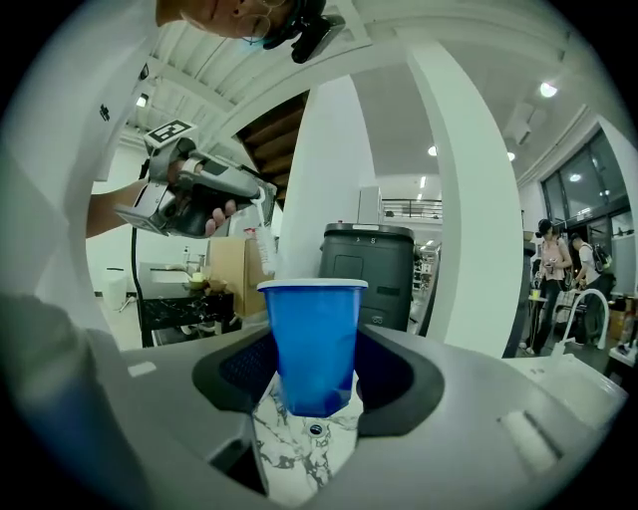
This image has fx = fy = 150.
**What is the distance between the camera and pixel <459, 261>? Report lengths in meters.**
0.33

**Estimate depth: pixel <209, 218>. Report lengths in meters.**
0.18

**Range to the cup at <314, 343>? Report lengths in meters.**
0.07

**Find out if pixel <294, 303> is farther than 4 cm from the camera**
Yes

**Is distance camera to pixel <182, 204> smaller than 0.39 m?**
Yes

